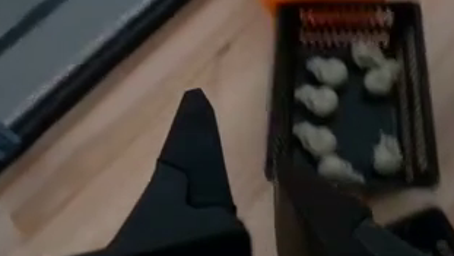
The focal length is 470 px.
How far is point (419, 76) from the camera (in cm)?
34.6
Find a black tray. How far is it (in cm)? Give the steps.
Location: (320, 27)
Edges: (352, 2), (352, 163)
Apparent size = 163 − 2 = 161 px
Real size ≈ 13.0 cm
Depth = focal length × real size ÷ apparent size = 470 × 13.0 ÷ 161 = 38.0 cm
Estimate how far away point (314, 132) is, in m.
0.37
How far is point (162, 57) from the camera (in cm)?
44.2
